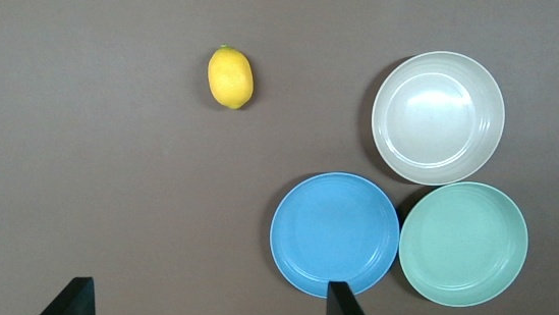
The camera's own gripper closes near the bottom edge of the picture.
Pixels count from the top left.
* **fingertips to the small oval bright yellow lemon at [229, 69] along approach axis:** 0.391 m
